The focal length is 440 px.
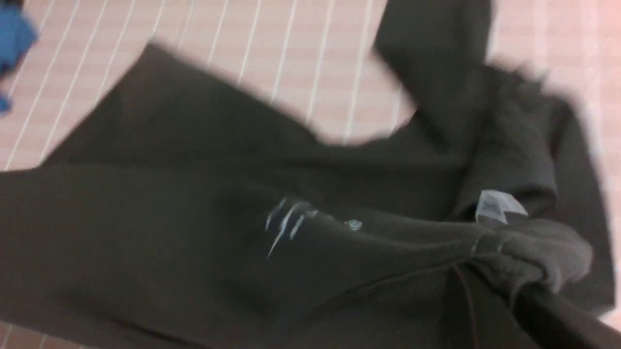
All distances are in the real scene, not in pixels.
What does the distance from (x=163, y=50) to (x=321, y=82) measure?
0.727 ft

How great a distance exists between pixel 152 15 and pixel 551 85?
0.510m

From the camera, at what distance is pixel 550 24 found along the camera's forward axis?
0.474 meters

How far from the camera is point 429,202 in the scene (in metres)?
0.410

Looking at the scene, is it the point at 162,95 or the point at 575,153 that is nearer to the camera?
the point at 575,153

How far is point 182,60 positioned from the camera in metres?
0.559

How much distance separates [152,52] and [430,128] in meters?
0.374

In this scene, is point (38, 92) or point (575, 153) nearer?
point (575, 153)

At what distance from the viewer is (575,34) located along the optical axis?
0.463 m

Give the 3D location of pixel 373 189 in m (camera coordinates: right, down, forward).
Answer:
(0.053, 0.007, 0.429)

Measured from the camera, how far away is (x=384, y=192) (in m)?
0.425

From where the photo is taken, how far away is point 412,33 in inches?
19.79

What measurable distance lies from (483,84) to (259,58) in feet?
0.868

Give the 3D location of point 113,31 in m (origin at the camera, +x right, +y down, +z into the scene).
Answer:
(-0.287, -0.210, 0.615)

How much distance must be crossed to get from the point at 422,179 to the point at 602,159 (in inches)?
6.56

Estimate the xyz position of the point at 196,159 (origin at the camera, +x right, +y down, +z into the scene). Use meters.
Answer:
(-0.136, -0.025, 0.486)

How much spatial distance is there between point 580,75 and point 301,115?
11.45 inches

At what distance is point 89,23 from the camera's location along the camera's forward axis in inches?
24.88

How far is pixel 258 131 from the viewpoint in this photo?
19.30 inches

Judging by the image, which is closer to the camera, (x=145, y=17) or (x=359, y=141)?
(x=359, y=141)

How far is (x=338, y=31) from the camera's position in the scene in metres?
0.533
